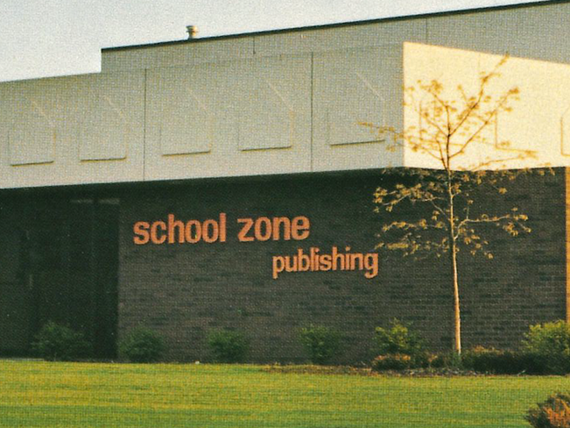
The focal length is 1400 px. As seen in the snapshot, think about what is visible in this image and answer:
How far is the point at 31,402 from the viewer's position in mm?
18517

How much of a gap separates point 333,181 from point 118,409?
545 inches

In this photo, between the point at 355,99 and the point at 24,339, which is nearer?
the point at 355,99

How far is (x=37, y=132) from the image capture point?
33.0 m

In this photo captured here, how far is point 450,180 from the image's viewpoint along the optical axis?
27.8 meters

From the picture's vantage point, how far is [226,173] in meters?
30.8

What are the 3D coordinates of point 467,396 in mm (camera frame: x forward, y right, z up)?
(19727, 2581, -2575)

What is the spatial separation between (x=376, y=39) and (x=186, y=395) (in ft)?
61.3

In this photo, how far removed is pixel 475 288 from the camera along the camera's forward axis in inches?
1143

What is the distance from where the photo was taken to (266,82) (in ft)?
99.3

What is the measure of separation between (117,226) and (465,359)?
1085 cm

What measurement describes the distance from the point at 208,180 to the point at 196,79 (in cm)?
227

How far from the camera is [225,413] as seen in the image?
1696cm

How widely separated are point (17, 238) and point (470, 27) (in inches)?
502

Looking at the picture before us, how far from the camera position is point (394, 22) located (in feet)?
120

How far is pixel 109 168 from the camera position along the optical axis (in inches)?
1267

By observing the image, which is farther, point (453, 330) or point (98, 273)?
point (98, 273)

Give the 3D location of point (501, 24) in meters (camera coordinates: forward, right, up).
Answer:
(35.61, 5.51, 4.80)

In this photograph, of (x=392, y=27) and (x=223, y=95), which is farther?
(x=392, y=27)

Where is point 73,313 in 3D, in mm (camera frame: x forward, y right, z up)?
(34485, -5217, -2457)

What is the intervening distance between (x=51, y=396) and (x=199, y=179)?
40.5ft
